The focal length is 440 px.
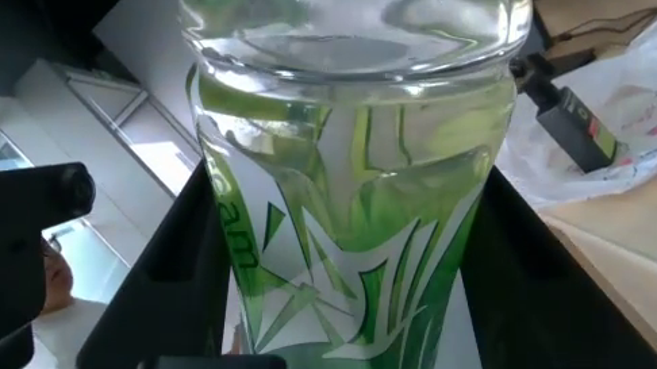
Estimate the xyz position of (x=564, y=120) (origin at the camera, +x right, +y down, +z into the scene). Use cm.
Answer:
(30.6, -8.3, 58.1)

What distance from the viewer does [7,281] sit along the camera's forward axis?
173 millimetres

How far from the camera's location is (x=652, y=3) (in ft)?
2.86

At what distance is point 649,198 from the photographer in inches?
16.86

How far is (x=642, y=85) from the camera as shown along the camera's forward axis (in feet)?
1.99

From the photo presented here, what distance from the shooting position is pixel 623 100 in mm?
639

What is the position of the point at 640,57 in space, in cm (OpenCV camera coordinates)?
(42.6, -17.4, 60.9)

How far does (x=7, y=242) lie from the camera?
0.17 metres

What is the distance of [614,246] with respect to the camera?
421mm

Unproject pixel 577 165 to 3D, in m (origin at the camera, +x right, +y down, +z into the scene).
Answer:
(0.330, -0.026, 0.595)

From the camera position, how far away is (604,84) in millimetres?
655

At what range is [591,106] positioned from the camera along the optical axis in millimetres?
681
